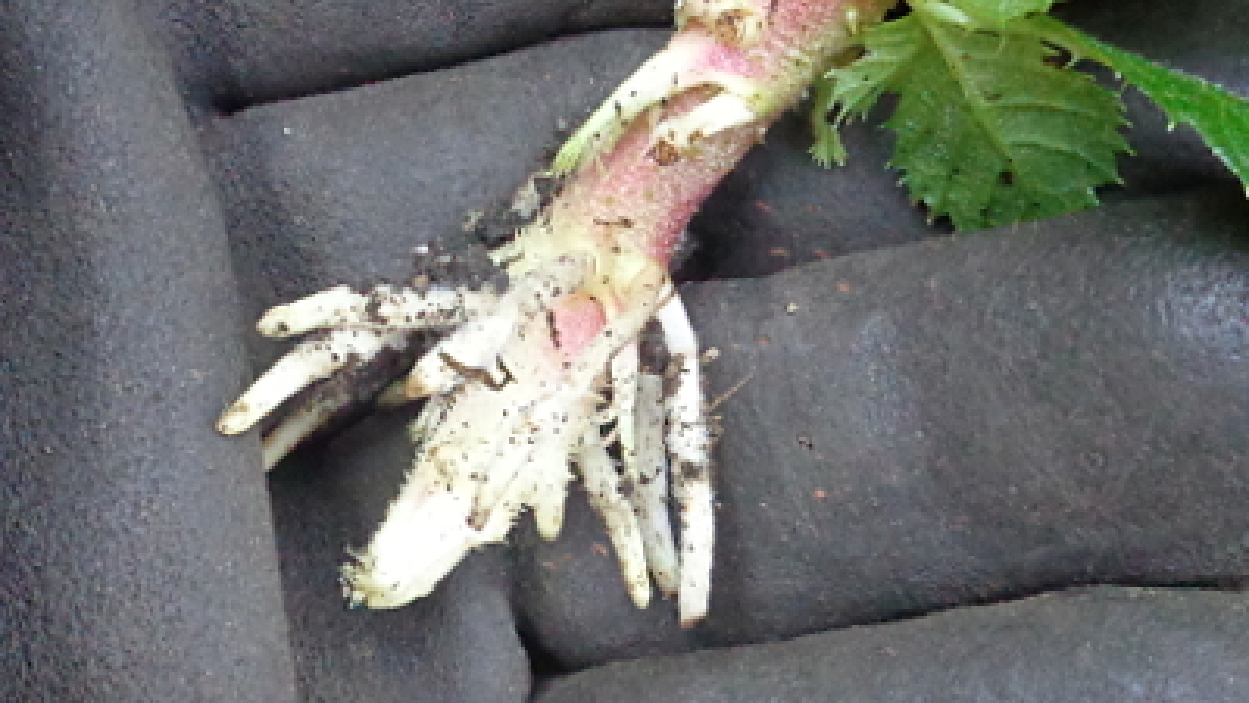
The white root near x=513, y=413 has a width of 0.030 metres.
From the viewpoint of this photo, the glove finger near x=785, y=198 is 0.197 metres away.
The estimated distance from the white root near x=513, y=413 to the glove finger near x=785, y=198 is 0.027 metres.
